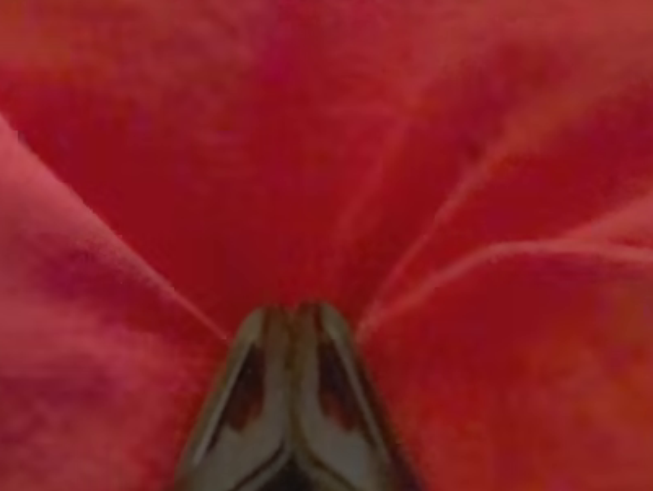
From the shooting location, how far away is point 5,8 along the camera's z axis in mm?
104

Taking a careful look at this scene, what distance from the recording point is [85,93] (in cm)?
10.2

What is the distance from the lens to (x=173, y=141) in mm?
104

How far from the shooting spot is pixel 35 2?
10.4 cm

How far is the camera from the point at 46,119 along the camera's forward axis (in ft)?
0.333

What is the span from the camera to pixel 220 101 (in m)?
0.105

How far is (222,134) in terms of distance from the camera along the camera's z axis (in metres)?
0.105

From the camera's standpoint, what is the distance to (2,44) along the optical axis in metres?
0.103
